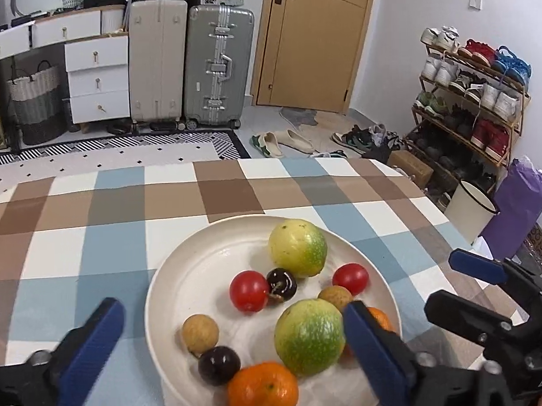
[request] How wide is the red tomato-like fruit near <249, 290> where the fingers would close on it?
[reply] Maybe 2.9 centimetres.
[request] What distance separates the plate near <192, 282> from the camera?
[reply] Looks like 22.2 centimetres.
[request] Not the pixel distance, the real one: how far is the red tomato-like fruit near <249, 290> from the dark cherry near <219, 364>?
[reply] Around 5.9 centimetres.
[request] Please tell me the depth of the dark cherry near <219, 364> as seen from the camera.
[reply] It's 15.3 centimetres away.
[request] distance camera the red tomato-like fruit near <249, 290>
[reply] The red tomato-like fruit near <249, 290> sits about 19.2 centimetres away.
